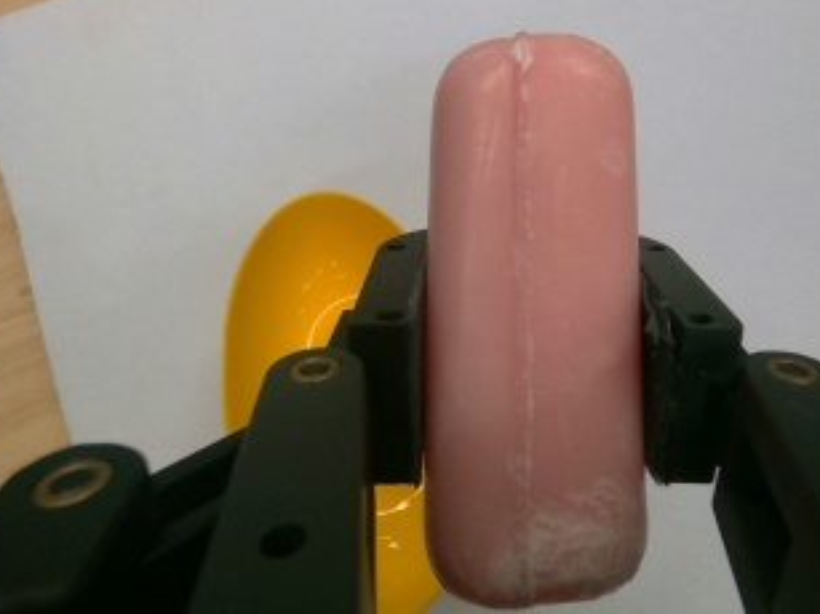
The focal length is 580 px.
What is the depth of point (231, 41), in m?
0.274
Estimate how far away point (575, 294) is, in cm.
6.9
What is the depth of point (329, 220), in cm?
19.3
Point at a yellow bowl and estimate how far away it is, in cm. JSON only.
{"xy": [308, 260], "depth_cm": 19.7}
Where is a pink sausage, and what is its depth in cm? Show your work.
Position in the image: (532, 332)
Edges: (429, 322), (640, 317)
Size in pixels = sqrt((640 - 429)^2 + (322 - 317)^2) = 211 px
Real size: about 2.7 cm
Distance = focal length * real size / size in pixels = 580 * 2.7 / 211 = 7.4 cm
